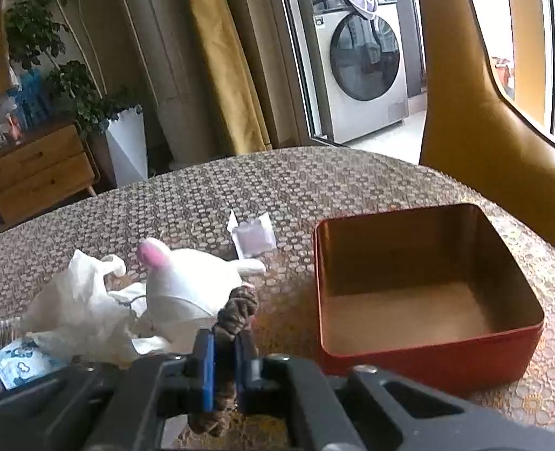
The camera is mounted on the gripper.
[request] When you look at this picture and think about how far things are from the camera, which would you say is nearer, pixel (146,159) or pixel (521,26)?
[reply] pixel (521,26)
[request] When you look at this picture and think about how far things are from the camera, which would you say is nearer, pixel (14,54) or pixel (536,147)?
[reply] pixel (536,147)
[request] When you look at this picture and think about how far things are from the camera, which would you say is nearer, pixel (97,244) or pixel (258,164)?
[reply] pixel (97,244)
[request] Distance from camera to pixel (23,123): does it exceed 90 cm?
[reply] yes
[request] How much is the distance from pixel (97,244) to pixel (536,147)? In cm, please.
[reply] 77.6 cm
